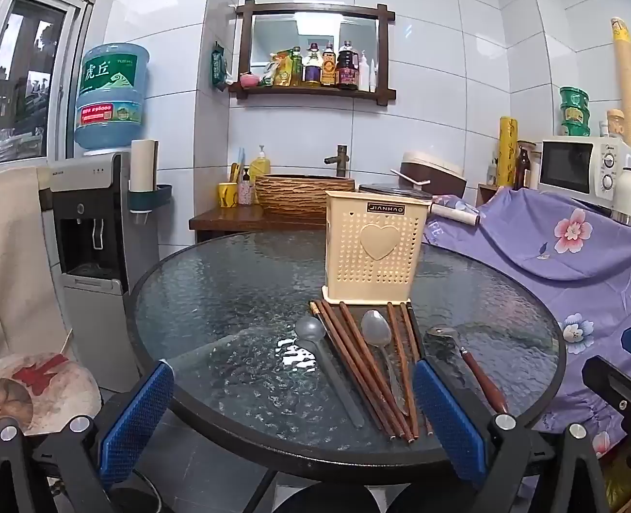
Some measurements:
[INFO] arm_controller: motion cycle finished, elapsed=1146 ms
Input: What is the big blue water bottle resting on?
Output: The blue water bottle is on top of the grey and black water dispenser.
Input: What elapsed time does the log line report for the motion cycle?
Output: The log line reports an elapsed time of 1146 ms.
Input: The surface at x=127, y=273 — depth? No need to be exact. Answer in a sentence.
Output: The distance from the camera to the surface at x=127, y=273 is 85 cm.
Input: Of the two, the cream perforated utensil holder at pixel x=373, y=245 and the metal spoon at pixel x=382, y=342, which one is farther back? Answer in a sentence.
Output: Of the cream perforated utensil holder at pixel x=373, y=245 and the metal spoon at pixel x=382, y=342, the one sitting further away is the cream perforated utensil holder.
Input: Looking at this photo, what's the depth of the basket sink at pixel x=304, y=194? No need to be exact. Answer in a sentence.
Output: Relative to the camera, the basket sink at pixel x=304, y=194 sits at a depth of 99 cm.
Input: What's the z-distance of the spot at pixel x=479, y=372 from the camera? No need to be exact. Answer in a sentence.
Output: The z-distance from the camera to the spot at pixel x=479, y=372 is 26 cm.
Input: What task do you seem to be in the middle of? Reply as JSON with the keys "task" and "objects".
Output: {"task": "putting utensils into a holder", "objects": ["chopsticks", "spoons", "utensil holder"]}
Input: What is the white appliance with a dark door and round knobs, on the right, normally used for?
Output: Heating food
